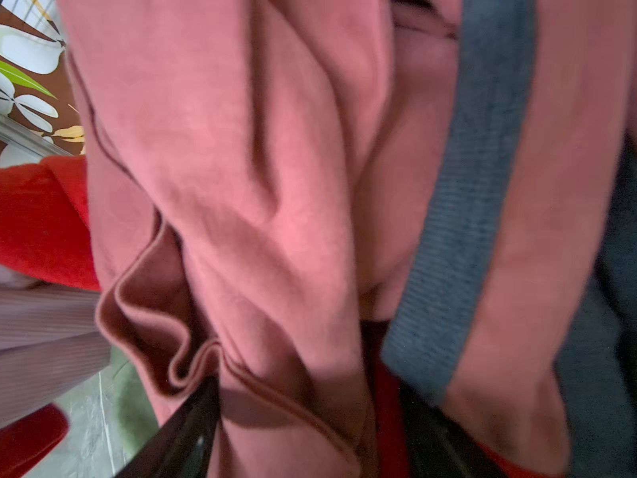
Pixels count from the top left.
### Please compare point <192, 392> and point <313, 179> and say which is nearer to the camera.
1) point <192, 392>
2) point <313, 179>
2

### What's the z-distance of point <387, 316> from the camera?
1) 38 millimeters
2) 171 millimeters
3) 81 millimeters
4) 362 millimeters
3

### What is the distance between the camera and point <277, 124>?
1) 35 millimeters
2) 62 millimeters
2

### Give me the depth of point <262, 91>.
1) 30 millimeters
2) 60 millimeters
2

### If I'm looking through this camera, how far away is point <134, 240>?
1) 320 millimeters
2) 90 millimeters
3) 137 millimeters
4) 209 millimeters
2

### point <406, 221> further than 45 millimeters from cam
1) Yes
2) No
1

